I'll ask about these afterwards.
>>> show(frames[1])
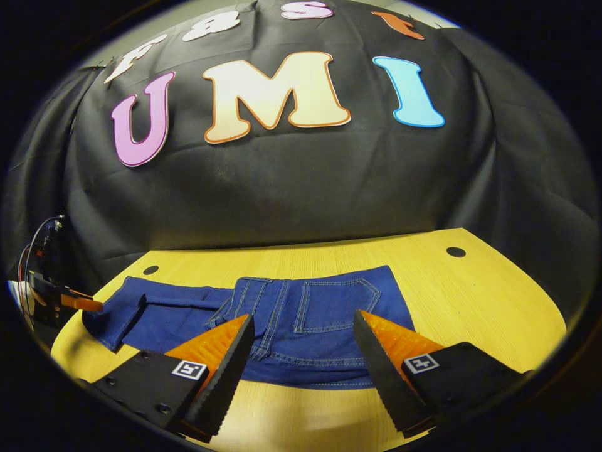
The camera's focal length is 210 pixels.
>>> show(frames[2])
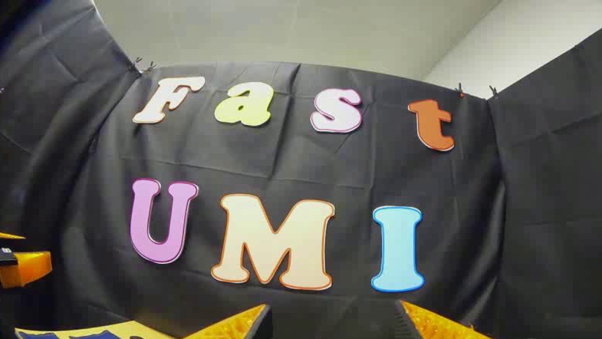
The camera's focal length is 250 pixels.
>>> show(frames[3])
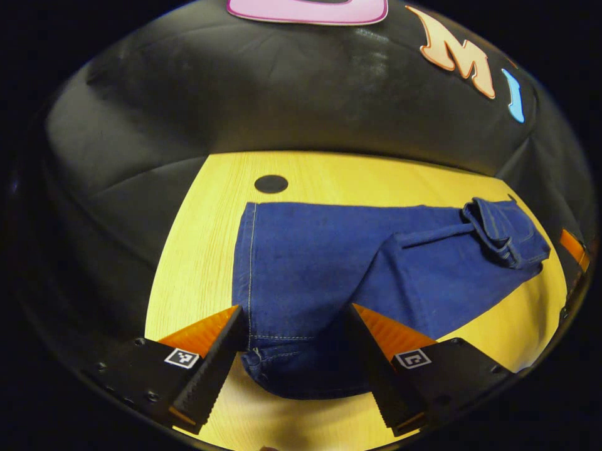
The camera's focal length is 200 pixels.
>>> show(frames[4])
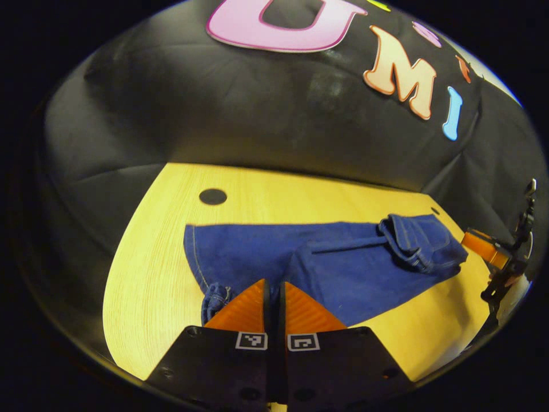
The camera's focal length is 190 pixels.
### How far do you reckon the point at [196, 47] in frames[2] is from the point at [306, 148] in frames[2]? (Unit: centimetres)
Roughly 223 cm.

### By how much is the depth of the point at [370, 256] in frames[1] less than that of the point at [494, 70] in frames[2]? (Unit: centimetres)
52 cm.

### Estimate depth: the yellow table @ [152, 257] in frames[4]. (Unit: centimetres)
Roughly 21 cm.

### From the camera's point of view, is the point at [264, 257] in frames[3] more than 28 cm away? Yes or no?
No.

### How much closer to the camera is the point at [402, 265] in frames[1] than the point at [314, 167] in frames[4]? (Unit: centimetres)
7 cm.

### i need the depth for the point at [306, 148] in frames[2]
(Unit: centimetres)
Roughly 80 cm.

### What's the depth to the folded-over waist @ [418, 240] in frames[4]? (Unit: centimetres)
Roughly 29 cm.

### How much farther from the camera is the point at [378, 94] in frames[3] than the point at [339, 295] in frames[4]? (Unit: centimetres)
7 cm.

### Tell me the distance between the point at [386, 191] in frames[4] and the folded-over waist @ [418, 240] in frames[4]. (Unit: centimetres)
Roughly 33 cm.

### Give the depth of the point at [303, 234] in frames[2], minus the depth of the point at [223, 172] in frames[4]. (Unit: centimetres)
23 cm.

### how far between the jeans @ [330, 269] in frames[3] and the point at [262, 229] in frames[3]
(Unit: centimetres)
Roughly 10 cm.

